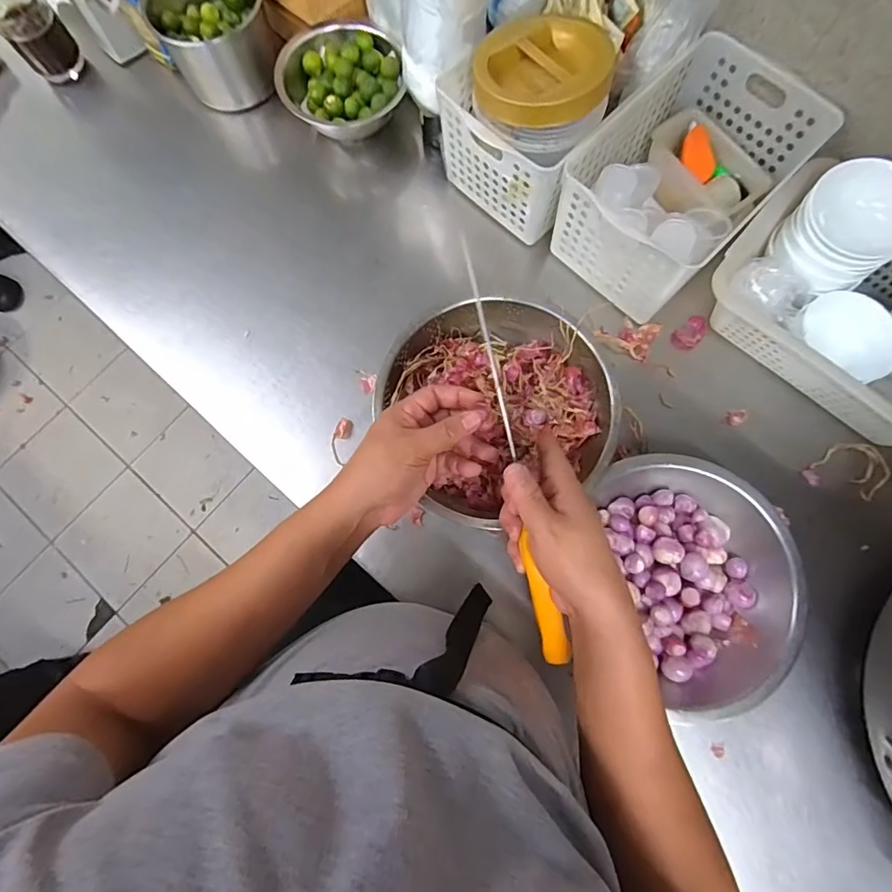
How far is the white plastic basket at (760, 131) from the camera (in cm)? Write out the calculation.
Edge pixels: (573, 273), (780, 67)
Real span ≈ 34.5 cm
Span in the image = √((780 - 573)² + (273 - 67)²) = 292 px
Focal length ≈ 480 px
Depth = focal length × real span / span in the image = 480 × 34.5 / 292 = 56.7 cm
